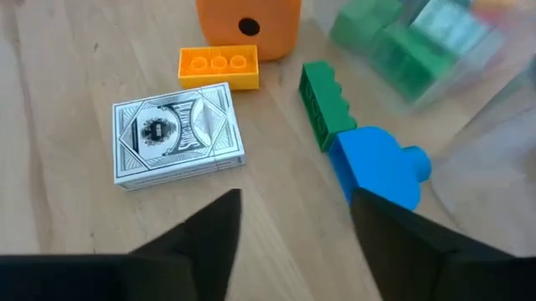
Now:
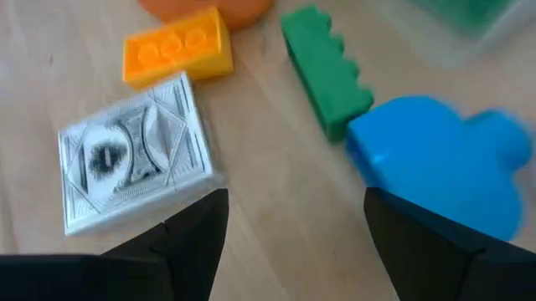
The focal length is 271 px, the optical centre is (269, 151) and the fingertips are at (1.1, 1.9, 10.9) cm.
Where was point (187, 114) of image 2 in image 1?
[227, 111]
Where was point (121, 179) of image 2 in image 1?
[169, 147]
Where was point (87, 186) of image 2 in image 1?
[138, 148]
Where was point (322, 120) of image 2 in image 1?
[320, 133]
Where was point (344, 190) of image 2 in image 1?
[327, 182]
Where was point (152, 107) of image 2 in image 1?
[200, 100]
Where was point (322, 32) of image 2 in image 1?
[329, 78]
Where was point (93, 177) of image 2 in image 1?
[144, 142]
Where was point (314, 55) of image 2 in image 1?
[324, 90]
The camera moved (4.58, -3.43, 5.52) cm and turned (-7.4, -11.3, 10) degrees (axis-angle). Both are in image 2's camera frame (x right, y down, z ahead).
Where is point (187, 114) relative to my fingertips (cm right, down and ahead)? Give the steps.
In image 1: (227, 111)
Lens distortion: small
Without the rotation = (227, 111) rotated by (7.4, 11.3, -10) degrees = (271, 79)
Shift in x = 271 - 187 = 84 px
Pixels from centre = 271 - 269 = 2 px
Depth = (focal length · move right - pixels from centre · move ahead) / shift = (271 · 4.58 - 2 · 5.52) / 84 = (1241.18 - 11.04) / 84 = 1230.14 / 84 = 14.6 cm
Right of the camera = (x - centre x) · depth / focal length = (187 - 269) · 14.6 / 271 = -4.4 cm
Down from the camera = (y - centre y) · depth / focal length = (114 - 151) · 14.6 / 271 = -2.0 cm
From the fingertips = (right, down, depth) - fingertips = (-4.4, -2.0, 14.6) - (1.1, 1.9, 10.9) = (-5.5, -3.9, 3.7) cm
Between the fingers? no
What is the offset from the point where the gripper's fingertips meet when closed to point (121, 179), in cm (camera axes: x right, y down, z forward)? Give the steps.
In image 1: (169, 147)
Lens distortion: small
Without the rotation = (169, 147) rotated by (7.4, 11.3, -10) degrees = (223, 125)
Shift in x = 223 - 121 = 102 px
Pixels from centre = 223 - 269 = -46 px
Depth = (focal length · move right - pixels from centre · move ahead) / shift = (271 · 4.58 - (-46) · 5.52) / 102 = (1241.18 - (-253.92)) / 102 = 1495.1 / 102 = 14.7 cm
Right of the camera = (x - centre x) · depth / focal length = (121 - 269) · 14.7 / 271 = -8.0 cm
Down from the camera = (y - centre y) · depth / focal length = (179 - 151) · 14.7 / 271 = 1.5 cm
From the fingertips = (right, down, depth) - fingertips = (-8.0, 1.5, 14.7) - (1.1, 1.9, 10.9) = (-9.1, -0.4, 3.8) cm
Between the fingers? no
